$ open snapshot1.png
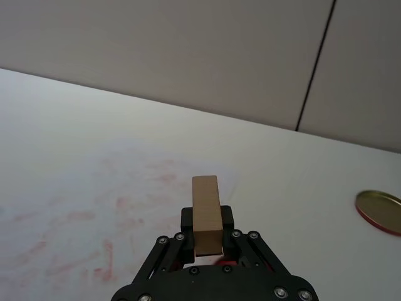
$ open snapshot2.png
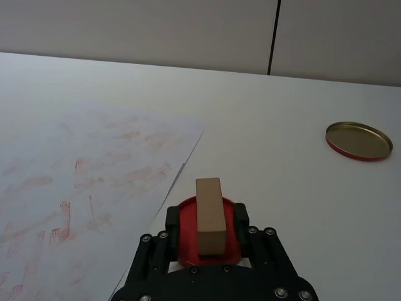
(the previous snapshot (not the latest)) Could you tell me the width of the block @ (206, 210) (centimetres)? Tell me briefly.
Something like 1.9 centimetres.
